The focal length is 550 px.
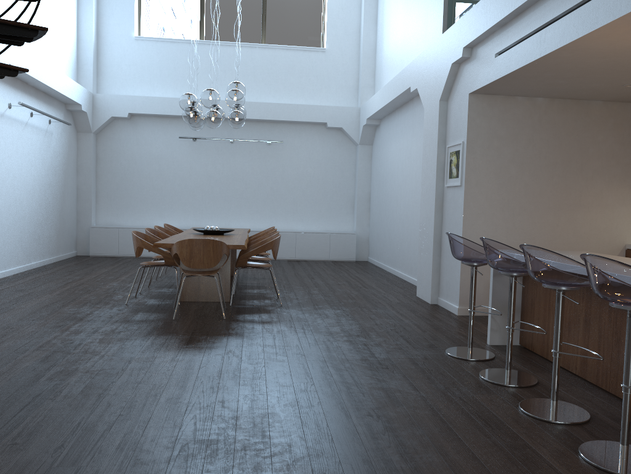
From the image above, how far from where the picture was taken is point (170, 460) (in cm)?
255

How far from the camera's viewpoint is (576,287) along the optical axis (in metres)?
3.18

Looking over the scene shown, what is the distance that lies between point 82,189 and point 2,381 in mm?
8478

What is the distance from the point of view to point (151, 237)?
679 centimetres

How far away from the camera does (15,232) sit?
27.7ft

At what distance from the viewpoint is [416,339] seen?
5.06 meters

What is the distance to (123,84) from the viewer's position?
38.0ft

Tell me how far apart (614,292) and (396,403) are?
145 cm

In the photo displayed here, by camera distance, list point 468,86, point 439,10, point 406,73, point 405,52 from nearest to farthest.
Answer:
point 468,86
point 439,10
point 406,73
point 405,52

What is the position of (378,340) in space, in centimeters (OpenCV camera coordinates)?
(57, 94, 497)

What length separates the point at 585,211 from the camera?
6353 millimetres

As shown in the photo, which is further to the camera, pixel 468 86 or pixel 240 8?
pixel 240 8

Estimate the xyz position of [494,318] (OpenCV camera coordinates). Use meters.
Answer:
(1.61, 0.73, 4.91)

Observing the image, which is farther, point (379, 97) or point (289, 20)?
point (289, 20)

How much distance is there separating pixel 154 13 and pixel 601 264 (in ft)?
38.2

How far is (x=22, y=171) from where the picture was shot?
864 centimetres

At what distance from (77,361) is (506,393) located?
306 cm

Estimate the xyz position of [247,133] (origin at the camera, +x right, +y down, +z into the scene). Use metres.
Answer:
(-1.49, -2.27, 11.95)

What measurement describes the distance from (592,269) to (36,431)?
2.92 m

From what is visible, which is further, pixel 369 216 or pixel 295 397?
pixel 369 216

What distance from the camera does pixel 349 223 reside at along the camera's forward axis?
12325 millimetres

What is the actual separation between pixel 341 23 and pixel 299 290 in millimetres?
6994

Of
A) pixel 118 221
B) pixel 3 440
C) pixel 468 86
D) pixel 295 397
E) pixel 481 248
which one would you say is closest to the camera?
pixel 3 440
